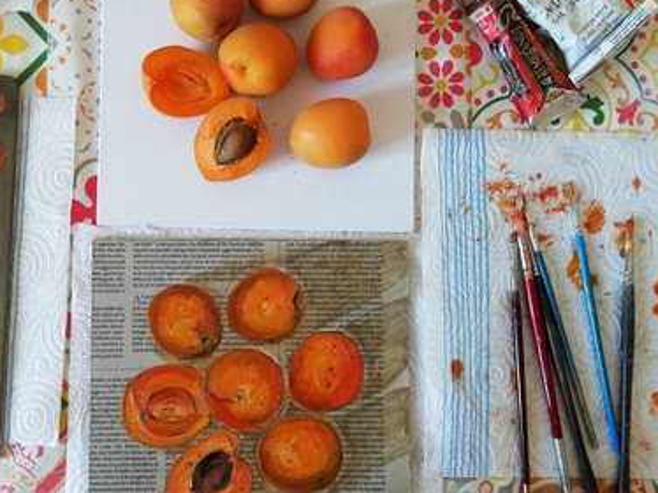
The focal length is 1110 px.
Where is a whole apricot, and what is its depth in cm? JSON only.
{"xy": [331, 132], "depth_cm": 64.3}
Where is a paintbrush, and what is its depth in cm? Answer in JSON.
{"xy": [625, 377], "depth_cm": 65.7}
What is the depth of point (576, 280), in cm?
67.0
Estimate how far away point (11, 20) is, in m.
0.696
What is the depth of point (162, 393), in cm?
66.4
